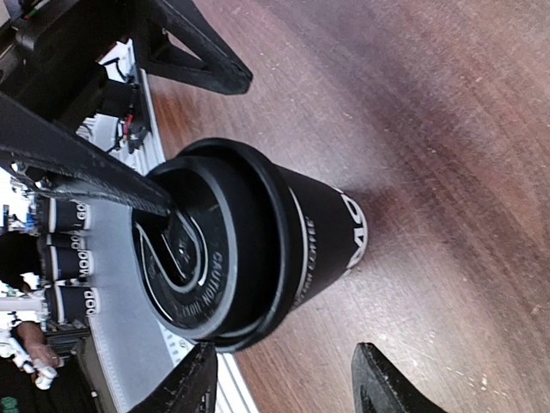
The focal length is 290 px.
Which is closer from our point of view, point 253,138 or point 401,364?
point 401,364

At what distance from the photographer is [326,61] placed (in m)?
0.21

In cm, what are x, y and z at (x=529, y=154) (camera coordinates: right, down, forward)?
(14.0, -2.8, 11.9)

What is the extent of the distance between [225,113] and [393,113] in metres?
0.17

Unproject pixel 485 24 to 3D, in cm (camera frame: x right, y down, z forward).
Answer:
(13.4, -11.7, 13.1)

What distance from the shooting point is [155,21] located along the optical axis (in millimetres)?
105

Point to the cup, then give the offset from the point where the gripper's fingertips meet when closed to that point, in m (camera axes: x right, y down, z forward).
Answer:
(266,245), offset (-0.006, -0.042, -0.001)

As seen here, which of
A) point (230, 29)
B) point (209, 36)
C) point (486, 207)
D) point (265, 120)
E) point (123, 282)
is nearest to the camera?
point (209, 36)

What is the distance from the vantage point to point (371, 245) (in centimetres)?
18.1

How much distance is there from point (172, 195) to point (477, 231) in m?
0.16

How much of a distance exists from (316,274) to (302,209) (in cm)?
2.7

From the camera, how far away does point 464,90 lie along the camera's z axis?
0.474 ft

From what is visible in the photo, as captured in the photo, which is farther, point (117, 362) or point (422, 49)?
point (117, 362)

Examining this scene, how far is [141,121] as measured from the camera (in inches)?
15.86

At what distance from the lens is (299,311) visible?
0.703ft

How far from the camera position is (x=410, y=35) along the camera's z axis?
0.17 m

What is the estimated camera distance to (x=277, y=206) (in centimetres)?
9.2

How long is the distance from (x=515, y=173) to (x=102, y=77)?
9.00 inches
